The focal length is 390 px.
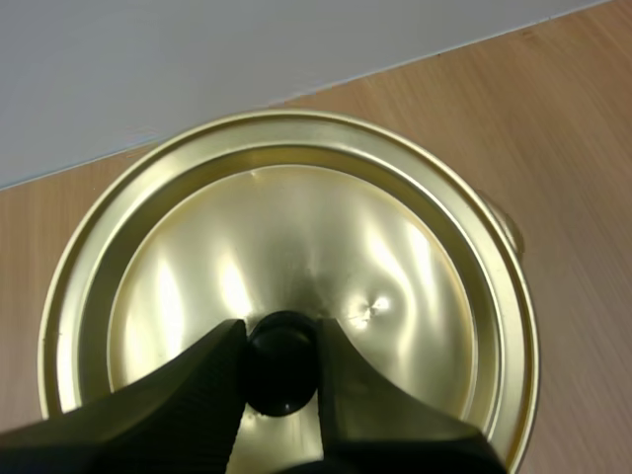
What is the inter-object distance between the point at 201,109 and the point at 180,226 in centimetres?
16.6

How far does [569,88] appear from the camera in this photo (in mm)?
275

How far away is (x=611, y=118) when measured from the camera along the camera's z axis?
0.864ft

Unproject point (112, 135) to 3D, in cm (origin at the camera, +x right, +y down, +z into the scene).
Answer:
(-15.9, -7.6, 28.7)

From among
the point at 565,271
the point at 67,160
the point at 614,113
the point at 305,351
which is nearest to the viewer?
the point at 305,351

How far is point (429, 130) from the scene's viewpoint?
0.910 feet

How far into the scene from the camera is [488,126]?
0.273 meters

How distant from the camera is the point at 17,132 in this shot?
0.261 m

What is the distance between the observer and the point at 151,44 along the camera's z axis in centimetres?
23.0

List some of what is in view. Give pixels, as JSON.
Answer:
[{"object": "lid", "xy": [295, 247]}]

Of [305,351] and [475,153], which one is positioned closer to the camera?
[305,351]

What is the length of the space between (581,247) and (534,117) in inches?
3.88

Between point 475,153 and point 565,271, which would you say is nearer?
point 565,271

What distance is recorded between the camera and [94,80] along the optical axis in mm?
241

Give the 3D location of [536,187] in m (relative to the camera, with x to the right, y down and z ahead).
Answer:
(0.142, -0.033, 0.253)

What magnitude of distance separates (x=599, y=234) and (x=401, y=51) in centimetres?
18.7

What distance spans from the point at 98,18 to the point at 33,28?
0.038 metres

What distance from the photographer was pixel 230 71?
0.863 ft
